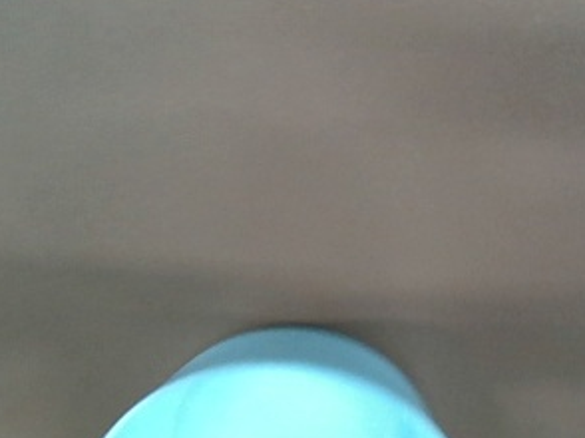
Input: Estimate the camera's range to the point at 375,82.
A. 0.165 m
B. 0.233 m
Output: B. 0.233 m
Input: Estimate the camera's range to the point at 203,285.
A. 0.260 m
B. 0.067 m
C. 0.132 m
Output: A. 0.260 m
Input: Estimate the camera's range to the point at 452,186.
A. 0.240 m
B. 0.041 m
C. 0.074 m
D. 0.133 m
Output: A. 0.240 m
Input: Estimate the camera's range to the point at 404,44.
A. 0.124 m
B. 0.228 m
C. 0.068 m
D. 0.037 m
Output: B. 0.228 m
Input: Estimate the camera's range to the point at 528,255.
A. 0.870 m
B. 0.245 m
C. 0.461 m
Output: B. 0.245 m
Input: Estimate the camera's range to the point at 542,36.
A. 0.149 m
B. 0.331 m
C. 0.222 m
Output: C. 0.222 m
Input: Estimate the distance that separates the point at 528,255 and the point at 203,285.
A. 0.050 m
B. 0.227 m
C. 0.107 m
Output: C. 0.107 m
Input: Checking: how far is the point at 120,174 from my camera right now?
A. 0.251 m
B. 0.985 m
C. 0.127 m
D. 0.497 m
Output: A. 0.251 m
